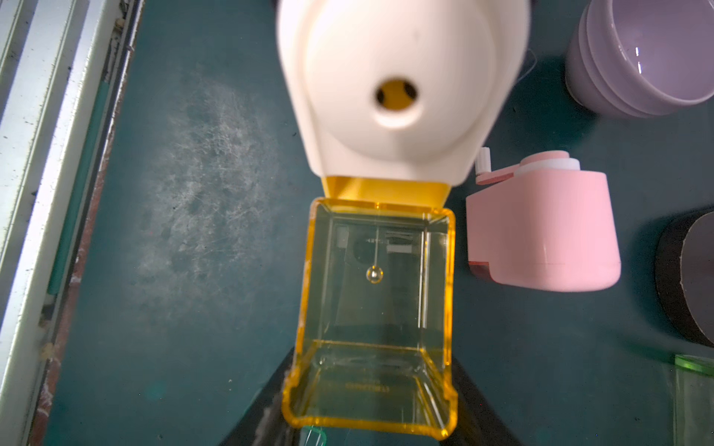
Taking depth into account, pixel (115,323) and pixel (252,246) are 9.4 cm apart.
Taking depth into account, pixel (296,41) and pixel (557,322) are 28.1 cm apart.
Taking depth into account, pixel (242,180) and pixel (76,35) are 15.1 cm apart.
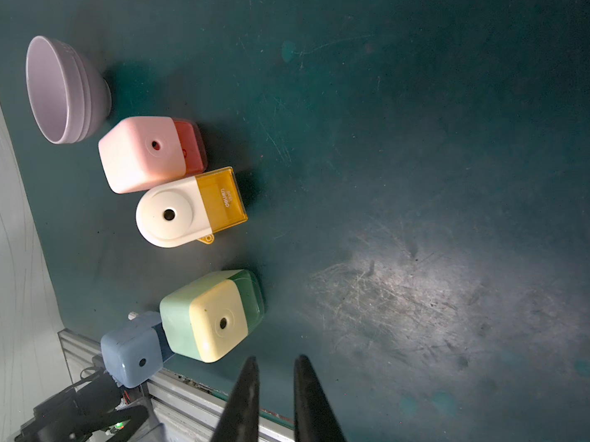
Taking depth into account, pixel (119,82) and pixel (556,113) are 42.8 cm apart.
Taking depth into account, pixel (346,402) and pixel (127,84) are 41.8 cm apart.
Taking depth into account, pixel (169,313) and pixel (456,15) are 29.2 cm apart.
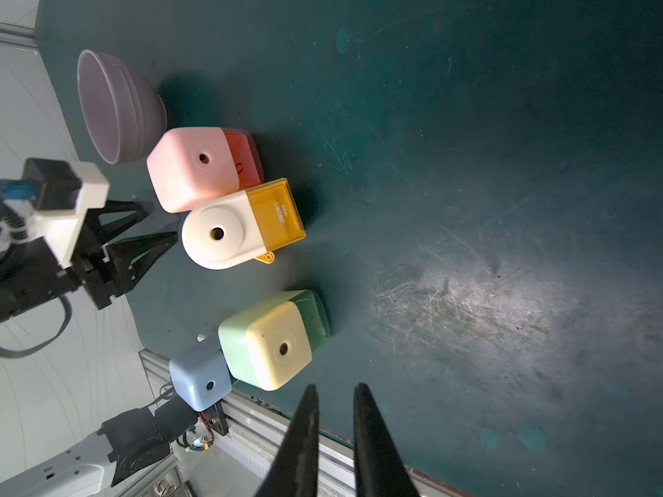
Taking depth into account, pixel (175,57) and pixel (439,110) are 31.6 cm apart.
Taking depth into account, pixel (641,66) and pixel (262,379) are 26.9 cm apart.
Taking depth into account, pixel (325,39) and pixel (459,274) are 18.3 cm apart.
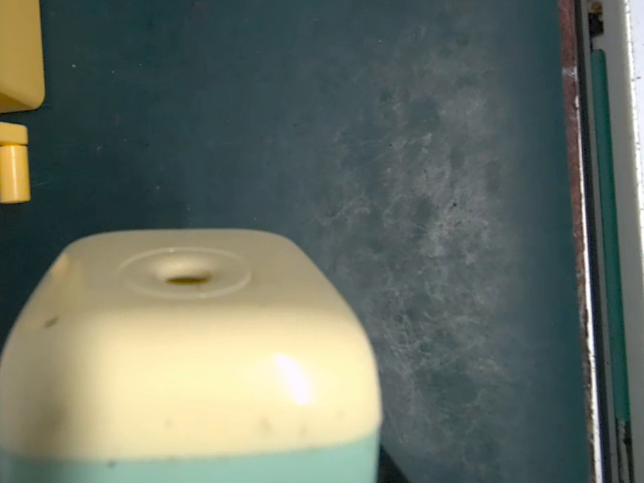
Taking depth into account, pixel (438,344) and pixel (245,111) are 11.4 cm apart.
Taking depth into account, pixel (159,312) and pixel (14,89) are 12.4 cm apart.
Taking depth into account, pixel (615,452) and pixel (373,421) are 20.1 cm apart.
